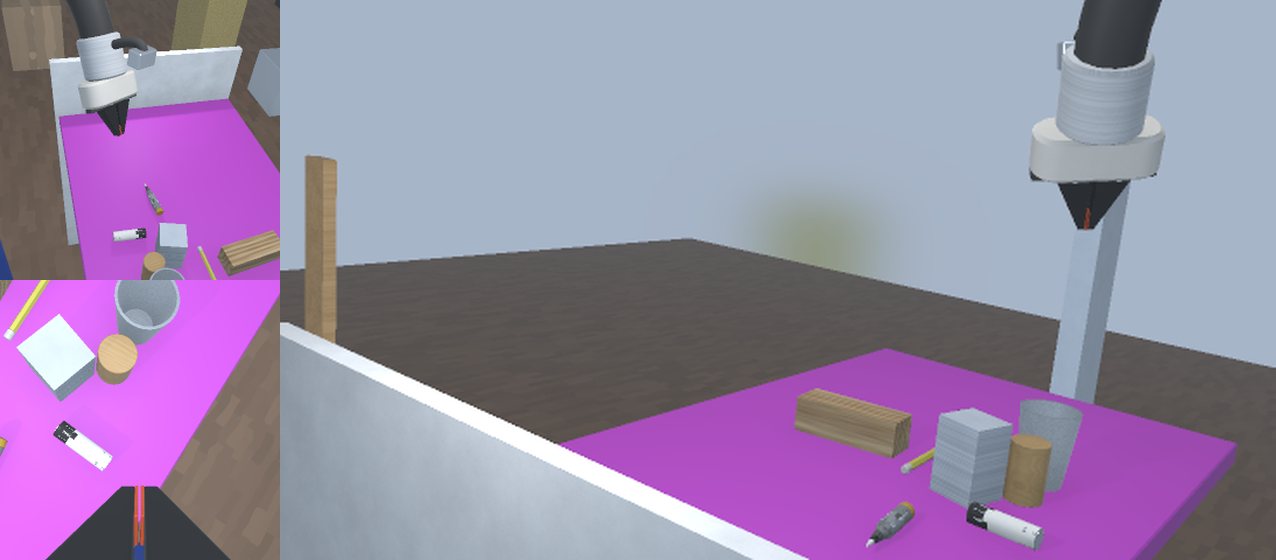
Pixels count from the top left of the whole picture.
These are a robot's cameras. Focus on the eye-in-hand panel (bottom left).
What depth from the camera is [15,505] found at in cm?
40.3

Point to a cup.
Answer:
[145, 302]

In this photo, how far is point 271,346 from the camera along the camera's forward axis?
4.106 ft

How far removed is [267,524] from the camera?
1.193m

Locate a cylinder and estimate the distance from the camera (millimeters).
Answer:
(116, 359), 370 millimeters

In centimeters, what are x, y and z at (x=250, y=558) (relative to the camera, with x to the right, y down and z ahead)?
(36.7, 46.3, 117.4)

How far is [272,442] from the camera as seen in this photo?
1.221m

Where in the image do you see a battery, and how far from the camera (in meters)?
(82, 445), 0.399 meters

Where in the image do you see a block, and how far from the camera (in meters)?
[58, 358], 0.344 meters

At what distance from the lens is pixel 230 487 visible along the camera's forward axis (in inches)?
46.66

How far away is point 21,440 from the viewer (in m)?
0.411

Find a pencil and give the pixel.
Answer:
(31,302)

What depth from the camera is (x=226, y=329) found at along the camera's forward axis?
459 mm

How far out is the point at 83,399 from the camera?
1.395 ft

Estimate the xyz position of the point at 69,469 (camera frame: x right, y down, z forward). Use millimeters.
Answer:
(-82, 58, 416)
